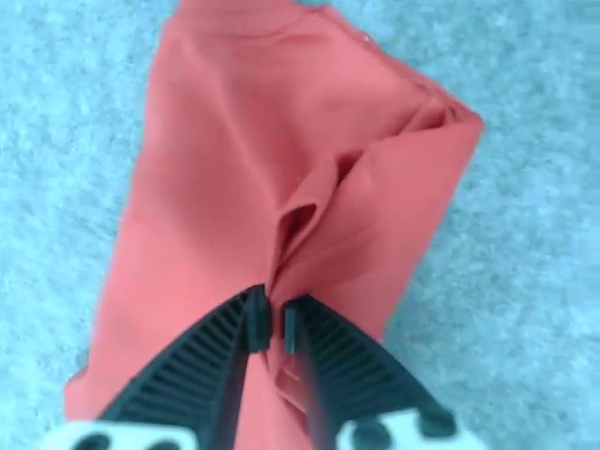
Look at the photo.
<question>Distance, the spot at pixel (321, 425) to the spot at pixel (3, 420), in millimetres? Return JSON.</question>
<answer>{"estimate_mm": 255}</answer>
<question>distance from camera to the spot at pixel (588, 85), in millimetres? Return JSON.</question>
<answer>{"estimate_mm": 150}</answer>
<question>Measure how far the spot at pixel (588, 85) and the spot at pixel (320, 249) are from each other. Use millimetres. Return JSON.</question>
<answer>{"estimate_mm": 112}</answer>
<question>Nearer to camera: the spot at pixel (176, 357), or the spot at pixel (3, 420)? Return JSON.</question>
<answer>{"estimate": "spot at pixel (176, 357)"}</answer>
